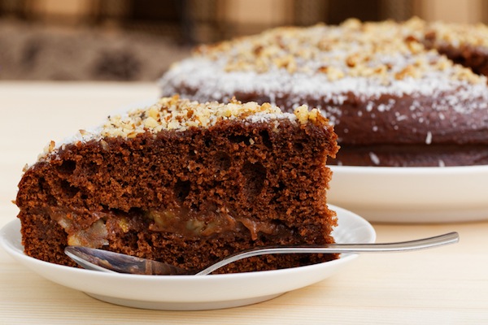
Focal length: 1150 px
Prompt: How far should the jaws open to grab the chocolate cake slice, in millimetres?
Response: Approximately 61 mm

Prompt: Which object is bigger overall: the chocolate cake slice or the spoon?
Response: The spoon

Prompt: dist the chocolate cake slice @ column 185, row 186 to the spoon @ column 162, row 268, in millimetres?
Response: Approximately 31 mm

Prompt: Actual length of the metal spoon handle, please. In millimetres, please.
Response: Approximately 90 mm

